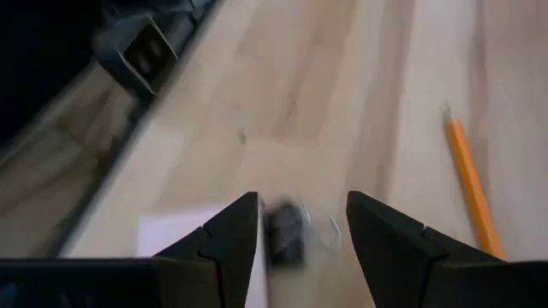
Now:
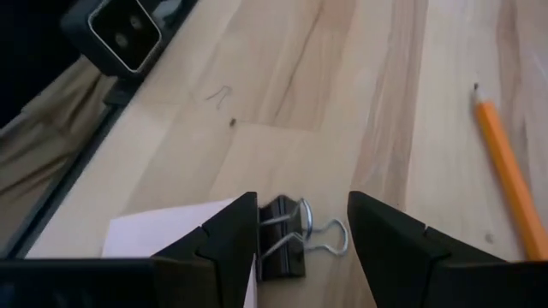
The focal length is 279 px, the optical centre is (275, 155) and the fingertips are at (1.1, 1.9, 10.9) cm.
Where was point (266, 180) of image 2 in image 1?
[273, 185]
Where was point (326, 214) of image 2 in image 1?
[322, 215]
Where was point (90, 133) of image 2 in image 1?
[116, 146]
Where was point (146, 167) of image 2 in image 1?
[169, 175]
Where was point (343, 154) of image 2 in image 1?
[337, 163]
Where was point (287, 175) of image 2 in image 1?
[290, 181]
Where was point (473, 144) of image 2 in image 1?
[443, 154]
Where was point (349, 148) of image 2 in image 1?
[343, 158]
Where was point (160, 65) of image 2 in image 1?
[175, 85]
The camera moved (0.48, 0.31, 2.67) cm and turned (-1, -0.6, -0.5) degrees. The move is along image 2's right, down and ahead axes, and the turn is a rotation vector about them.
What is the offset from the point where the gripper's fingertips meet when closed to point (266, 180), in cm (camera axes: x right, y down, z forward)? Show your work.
Same point in image 1: (273, 185)
Lens distortion: small
Corrected for the turn = (273, 185) rotated by (1, 0.6, 0.5) degrees = (276, 180)
Disparity in x = 276 - 266 = 10 px
Pixels from centre = 276 - 275 = 1 px
Depth = (focal length * move right - pixels from centre * move ahead) / disparity = (279 * 0.48 - 1 * 2.67) / 10 = (133.92 - 2.67) / 10 = 131.25 / 10 = 13.1 cm
Right of the camera = (x - centre x) * depth / focal length = (266 - 275) * 13.1 / 279 = -0.4 cm
Down from the camera = (y - centre y) * depth / focal length = (180 - 155) * 13.1 / 279 = 1.2 cm
From the fingertips = (right, down, depth) - fingertips = (-0.4, 1.2, 13.1) - (1.1, 1.9, 10.9) = (-1.5, -0.7, 2.2) cm
Between the fingers? no
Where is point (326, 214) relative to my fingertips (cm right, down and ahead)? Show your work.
Same point in image 1: (322, 215)
Lens distortion: small
Corrected for the turn = (322, 215) rotated by (1, 0.6, 0.5) degrees = (324, 210)
Disparity in y = 210 - 214 = -4 px, too small to triangulate
Depth by eye: about 12.6 cm
Right of the camera = (x - centre x) * depth / focal length = (326 - 275) * 12.6 / 279 = 2.3 cm
Down from the camera = (y - centre y) * depth / focal length = (214 - 155) * 12.6 / 279 = 2.7 cm
From the fingertips = (right, down, depth) - fingertips = (2.3, 2.7, 12.6) - (1.1, 1.9, 10.9) = (1.2, 0.8, 1.7) cm
Between the fingers? maybe
